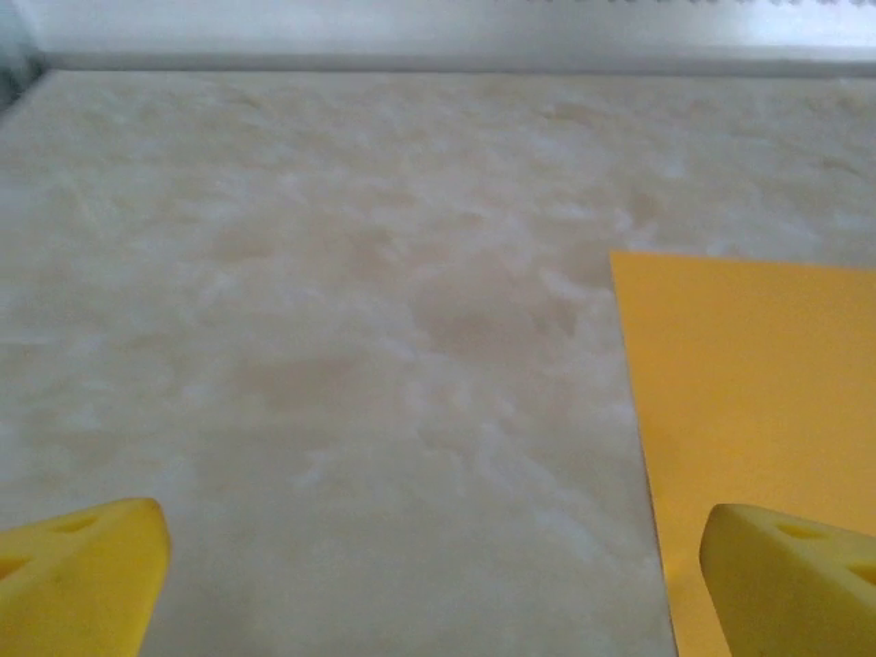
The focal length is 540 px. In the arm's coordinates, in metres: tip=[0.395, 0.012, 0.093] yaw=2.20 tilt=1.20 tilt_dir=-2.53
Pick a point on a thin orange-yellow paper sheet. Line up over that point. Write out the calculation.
Thin orange-yellow paper sheet: pixel (753, 355)
Going straight down, the gripper lands at: (422, 645)
Offset right in the image ≈ 0.136 m
Offset up in the image ≈ 0.107 m
Image right, in the arm's axes = (cos(yaw), sin(yaw)) = (cos(2.20), sin(2.20)) = (-0.589, 0.808)
Image up, in the arm's axes = (-sin(yaw), cos(yaw)) = (-0.808, -0.589)
Move = offset right × image right + offset up × image up = 0.136 × (-0.589, 0.808) + 0.107 × (-0.808, -0.589) = (-0.167, 0.047) m
Goal = tip + move = (0.395, 0.012) + (-0.167, 0.047) = (0.228, 0.059) m
Distance to move = √((-0.167)² + 0.047²) = 0.173 m
Lined up to begin with (within 0.02 m)? 0.173 ≥ 0.02, so no
